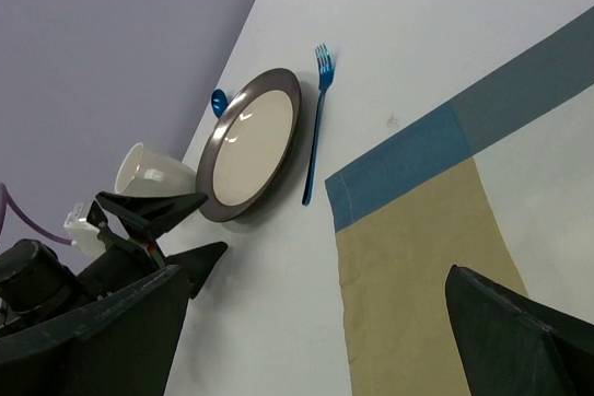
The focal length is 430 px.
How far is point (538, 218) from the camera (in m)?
0.281
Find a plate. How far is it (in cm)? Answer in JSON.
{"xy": [246, 149], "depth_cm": 62.6}
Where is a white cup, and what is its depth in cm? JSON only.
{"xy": [149, 174], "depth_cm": 60.7}
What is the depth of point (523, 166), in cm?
30.6
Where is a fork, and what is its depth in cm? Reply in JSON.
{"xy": [326, 68], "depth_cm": 53.7}
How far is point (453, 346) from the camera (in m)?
0.296
